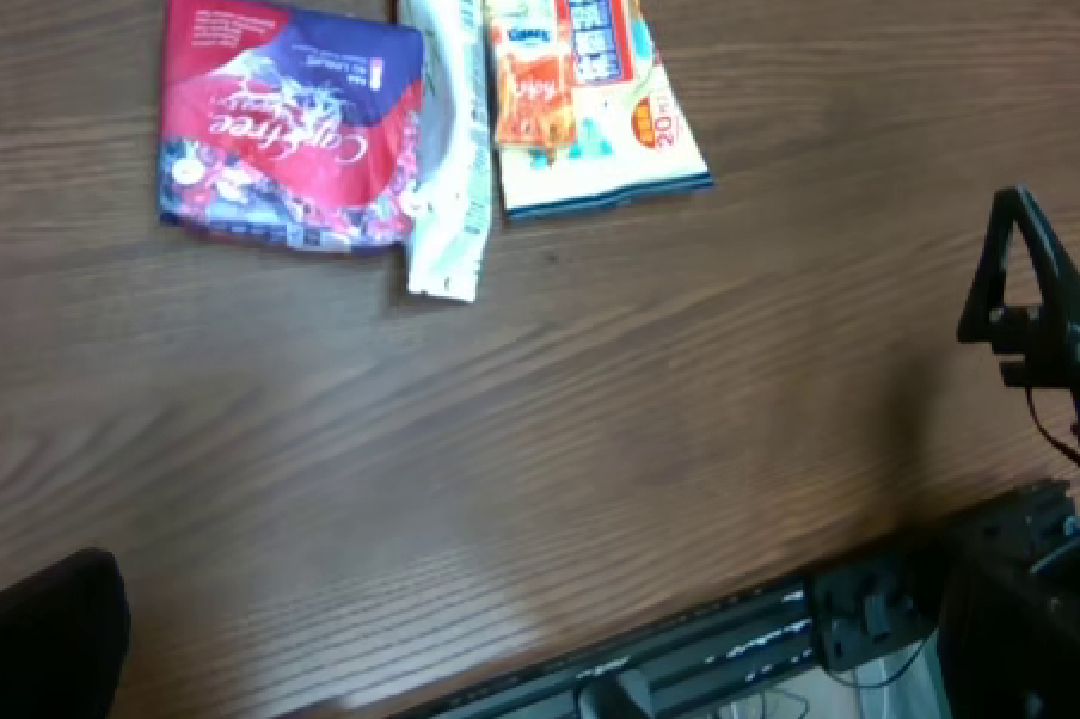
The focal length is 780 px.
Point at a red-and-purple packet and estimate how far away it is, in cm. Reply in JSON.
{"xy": [290, 94], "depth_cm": 39.1}
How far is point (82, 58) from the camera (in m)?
0.419
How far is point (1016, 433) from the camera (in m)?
0.608
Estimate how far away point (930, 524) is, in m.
0.569
